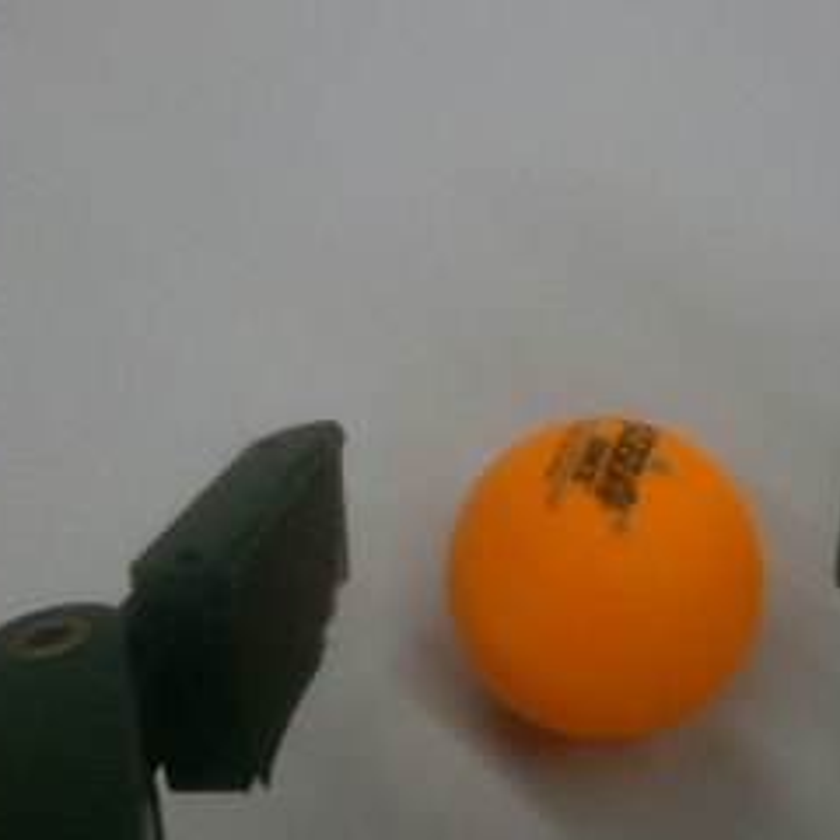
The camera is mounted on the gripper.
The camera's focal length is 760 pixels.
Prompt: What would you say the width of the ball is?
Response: approx. 3.8cm

